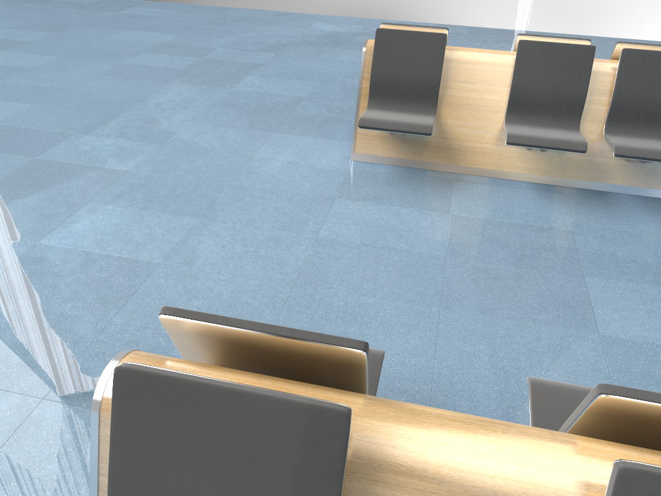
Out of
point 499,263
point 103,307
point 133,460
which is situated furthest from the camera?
point 499,263

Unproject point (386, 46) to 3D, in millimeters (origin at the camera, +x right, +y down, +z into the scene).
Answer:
(394, -1402, 3993)

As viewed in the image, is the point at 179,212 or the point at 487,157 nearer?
the point at 179,212

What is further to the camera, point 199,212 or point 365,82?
point 365,82

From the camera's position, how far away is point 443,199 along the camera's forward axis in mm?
3778

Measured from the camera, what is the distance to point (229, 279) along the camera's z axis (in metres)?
2.94

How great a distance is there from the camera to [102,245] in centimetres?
317

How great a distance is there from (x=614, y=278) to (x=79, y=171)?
3.44 m

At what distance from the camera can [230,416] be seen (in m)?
1.12

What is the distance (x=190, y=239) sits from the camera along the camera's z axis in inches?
128

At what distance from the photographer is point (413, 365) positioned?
2.46 meters

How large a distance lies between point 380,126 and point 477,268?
1.23 meters

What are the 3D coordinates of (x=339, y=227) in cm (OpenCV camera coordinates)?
(6, -13, 343)

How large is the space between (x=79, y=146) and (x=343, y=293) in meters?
2.63

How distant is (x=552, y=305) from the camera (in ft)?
9.33

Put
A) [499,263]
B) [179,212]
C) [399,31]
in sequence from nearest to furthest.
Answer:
[499,263], [179,212], [399,31]

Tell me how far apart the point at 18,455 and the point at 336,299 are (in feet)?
4.82

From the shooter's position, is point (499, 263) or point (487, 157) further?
point (487, 157)

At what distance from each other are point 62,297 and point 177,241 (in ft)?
2.25

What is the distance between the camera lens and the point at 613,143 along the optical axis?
11.9 ft

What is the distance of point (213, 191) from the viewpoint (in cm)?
376

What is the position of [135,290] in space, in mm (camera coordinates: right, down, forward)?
(-967, 213, 2834)

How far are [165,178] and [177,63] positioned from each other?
2939mm
